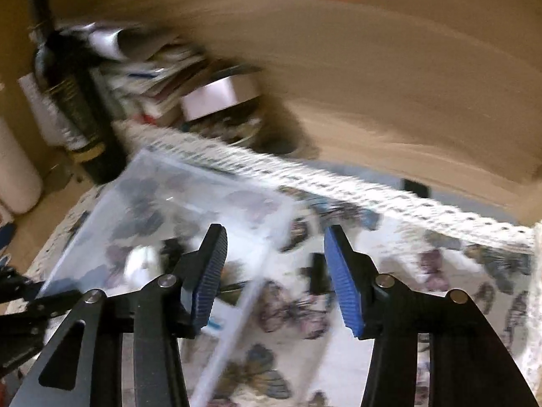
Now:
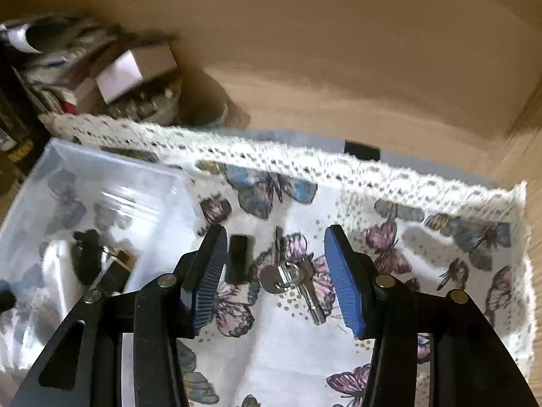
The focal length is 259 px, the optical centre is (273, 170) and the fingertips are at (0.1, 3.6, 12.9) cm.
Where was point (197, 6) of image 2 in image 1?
[287, 44]
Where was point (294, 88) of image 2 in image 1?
[362, 129]
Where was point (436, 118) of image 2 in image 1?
[477, 163]
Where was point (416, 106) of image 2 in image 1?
[462, 152]
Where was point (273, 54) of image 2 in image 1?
[350, 98]
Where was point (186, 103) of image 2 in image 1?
[263, 131]
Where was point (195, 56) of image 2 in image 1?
[278, 89]
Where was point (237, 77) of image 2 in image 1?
[313, 114]
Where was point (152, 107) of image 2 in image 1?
[237, 132]
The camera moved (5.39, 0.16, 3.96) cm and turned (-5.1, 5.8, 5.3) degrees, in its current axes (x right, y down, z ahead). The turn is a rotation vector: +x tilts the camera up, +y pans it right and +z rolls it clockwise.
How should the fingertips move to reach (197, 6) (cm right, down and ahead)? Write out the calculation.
Same point in image 1: (287, 44)
Lens distortion: too large to triangulate
Depth ≈ 22.5 cm
Right of the camera ≈ -8.1 cm
Down from the camera ≈ -17.4 cm
From the fingertips = (right, down, depth) - fingertips = (-8.1, -17.4, 22.5) - (0.1, 3.6, 12.9) = (-8.2, -21.0, 9.6) cm
If I closed now, would that point be between the fingertips? no
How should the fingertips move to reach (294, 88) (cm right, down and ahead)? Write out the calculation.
Same point in image 1: (362, 129)
Lens distortion: too large to triangulate
Depth ≈ 28.2 cm
Right of the camera ≈ 2.3 cm
Down from the camera ≈ -9.2 cm
From the fingertips = (right, down, depth) - fingertips = (2.3, -9.2, 28.2) - (0.1, 3.6, 12.9) = (2.2, -12.8, 15.3) cm
If I closed now, would that point be between the fingertips? no
